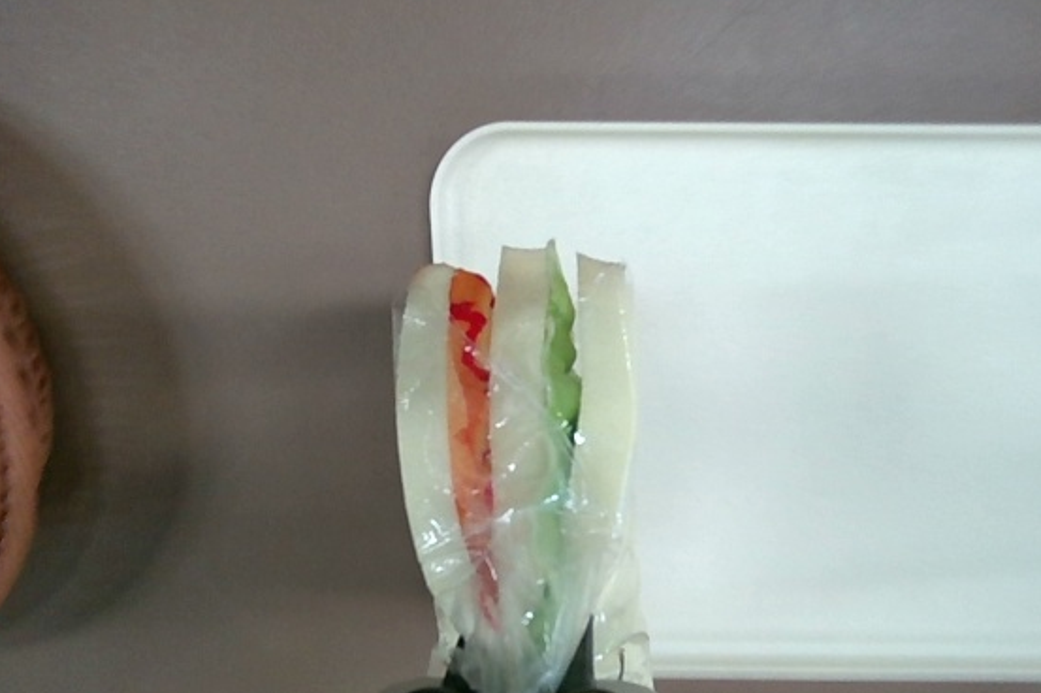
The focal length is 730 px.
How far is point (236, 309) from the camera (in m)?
0.329
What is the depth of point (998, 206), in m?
0.308
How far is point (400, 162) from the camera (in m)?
0.309
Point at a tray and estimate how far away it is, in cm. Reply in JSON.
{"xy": [910, 451], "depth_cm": 34.2}
